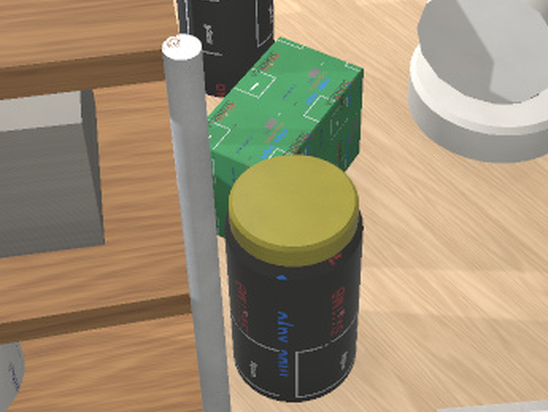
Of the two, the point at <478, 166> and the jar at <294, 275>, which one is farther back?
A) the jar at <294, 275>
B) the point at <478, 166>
B)
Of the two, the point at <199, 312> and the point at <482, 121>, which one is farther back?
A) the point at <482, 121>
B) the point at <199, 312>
A)
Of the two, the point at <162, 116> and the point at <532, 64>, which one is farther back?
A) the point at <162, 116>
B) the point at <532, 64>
B)
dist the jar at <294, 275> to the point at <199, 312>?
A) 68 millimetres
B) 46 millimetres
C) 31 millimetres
A)
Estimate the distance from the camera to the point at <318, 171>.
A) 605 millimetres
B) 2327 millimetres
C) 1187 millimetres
A)
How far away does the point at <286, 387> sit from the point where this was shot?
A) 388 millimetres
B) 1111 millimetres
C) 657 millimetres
C)
